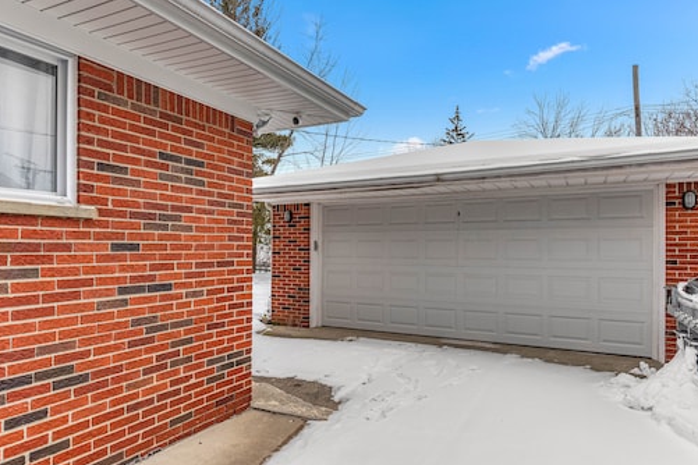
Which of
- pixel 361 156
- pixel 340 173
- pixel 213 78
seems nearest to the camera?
pixel 213 78

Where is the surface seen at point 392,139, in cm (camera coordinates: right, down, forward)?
(188, -399, 1951)

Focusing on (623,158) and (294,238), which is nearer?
(623,158)

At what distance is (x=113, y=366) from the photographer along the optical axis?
112 inches

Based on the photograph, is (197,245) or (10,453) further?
(197,245)

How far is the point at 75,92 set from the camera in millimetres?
2658

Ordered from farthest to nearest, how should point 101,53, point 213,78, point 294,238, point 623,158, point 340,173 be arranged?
point 294,238, point 340,173, point 623,158, point 213,78, point 101,53

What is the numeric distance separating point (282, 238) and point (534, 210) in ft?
14.0

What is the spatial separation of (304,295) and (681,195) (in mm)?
5707

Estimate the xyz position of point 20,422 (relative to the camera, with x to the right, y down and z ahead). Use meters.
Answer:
(-1.66, 0.96, 2.39)

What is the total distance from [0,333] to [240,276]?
1736mm

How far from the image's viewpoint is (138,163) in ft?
9.85

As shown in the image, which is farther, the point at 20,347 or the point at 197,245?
the point at 197,245

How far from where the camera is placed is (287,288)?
817cm

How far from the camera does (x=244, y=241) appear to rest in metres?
3.89

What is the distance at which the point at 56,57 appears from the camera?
103 inches

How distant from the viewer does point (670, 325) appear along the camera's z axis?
5388mm

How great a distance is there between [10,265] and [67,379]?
0.71 meters

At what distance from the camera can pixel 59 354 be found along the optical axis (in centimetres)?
256

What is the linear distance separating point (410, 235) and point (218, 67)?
4648mm

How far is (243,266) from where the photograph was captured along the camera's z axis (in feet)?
12.7

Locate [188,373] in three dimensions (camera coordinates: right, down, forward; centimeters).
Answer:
(-115, 102, 335)

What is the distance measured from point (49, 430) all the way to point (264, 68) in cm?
245
